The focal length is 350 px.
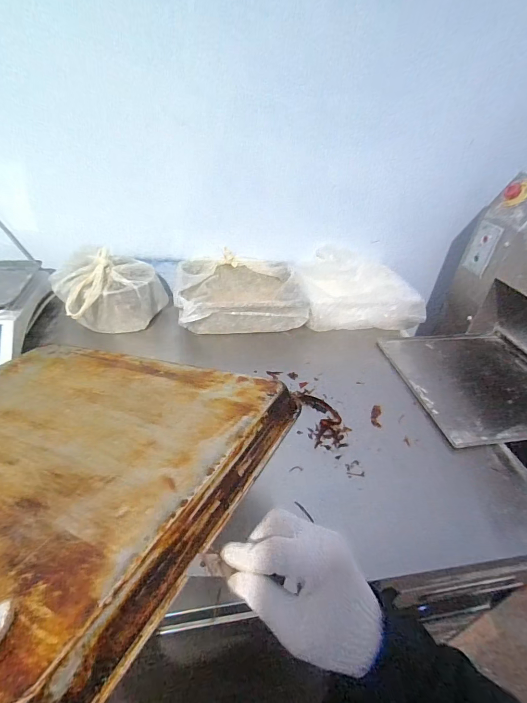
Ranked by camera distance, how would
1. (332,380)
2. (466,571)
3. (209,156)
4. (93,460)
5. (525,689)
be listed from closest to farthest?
(93,460), (466,571), (332,380), (209,156), (525,689)

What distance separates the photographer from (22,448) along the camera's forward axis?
0.41 metres

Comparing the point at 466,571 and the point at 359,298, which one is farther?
the point at 359,298

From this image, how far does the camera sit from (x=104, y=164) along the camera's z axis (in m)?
0.86

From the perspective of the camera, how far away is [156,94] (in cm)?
78.8

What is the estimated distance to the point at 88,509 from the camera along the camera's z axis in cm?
31.0

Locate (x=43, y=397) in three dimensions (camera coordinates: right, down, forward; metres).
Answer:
(-0.326, 0.068, 0.513)

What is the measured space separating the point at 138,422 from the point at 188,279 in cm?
60.3

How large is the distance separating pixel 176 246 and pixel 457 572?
955mm

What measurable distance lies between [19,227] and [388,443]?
3.289 ft

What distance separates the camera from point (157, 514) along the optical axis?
0.966 feet

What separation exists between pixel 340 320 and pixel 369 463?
16.42 inches

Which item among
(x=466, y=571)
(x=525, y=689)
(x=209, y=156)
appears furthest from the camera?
(x=525, y=689)

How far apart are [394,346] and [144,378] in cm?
63.5

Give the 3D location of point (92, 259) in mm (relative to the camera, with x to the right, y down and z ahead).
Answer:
(-405, -217, 817)

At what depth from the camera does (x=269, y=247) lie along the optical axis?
1018 mm

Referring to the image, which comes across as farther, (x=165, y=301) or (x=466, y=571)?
(x=165, y=301)

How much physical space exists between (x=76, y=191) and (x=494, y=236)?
1.04 meters

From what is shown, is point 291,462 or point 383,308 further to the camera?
point 383,308

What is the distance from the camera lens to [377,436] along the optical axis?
652 mm

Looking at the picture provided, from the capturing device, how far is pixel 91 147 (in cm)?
83.7

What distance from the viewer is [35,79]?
2.443 feet

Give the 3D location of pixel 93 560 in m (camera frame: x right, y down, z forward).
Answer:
(-0.130, 0.161, 0.266)
